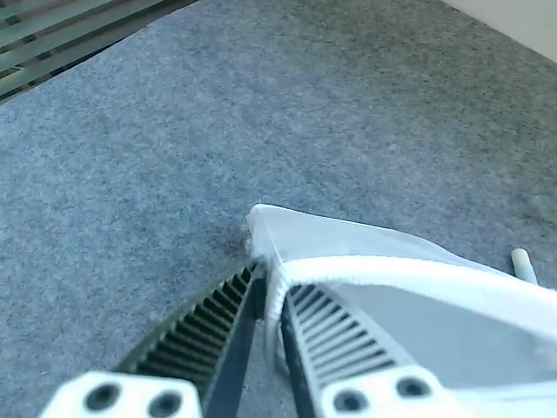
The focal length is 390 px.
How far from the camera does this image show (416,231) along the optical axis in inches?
12.53

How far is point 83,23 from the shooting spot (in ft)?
1.42

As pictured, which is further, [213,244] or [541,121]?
[541,121]

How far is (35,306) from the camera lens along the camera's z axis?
0.944 feet

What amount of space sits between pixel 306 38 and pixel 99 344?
35.8 cm

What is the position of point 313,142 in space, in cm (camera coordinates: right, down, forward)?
(3.3, -6.3, 36.4)

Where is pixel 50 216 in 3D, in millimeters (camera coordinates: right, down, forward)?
(-187, 5, 324)

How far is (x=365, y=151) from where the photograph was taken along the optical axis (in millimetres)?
359

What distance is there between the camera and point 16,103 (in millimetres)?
385

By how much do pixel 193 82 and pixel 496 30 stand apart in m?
0.34

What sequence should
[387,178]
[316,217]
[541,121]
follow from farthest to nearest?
[541,121] → [387,178] → [316,217]

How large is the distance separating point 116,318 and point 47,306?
0.05m

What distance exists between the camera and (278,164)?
0.35m

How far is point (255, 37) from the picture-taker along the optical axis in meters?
0.43

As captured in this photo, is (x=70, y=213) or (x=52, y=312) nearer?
(x=52, y=312)

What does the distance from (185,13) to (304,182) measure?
26.5cm

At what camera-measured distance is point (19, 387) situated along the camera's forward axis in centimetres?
26.1
